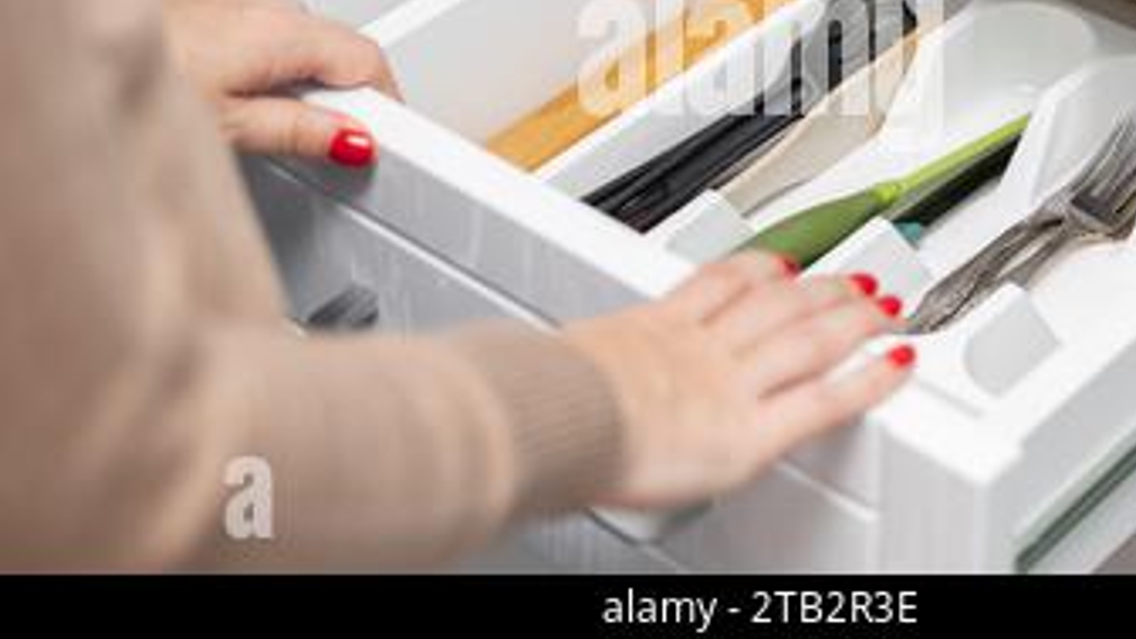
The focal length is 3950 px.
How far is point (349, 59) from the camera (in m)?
1.690
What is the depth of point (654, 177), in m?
1.871
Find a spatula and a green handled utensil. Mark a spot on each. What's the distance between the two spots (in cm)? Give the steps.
Spatula: pixel (772, 109), depth ≈ 194.5 cm
Green handled utensil: pixel (877, 201), depth ≈ 186.1 cm
Difference in the image plane ≈ 6.5 cm
Depth difference = 194.5 - 186.1 = 8.4 cm
Distance = sqrt(difference in the image plane^2 + depth difference^2) = sqrt(6.5^2 + 8.4^2) = 10.6 cm
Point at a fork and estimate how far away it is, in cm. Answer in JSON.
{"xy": [1056, 221], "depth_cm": 186.7}
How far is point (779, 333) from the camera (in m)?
1.539
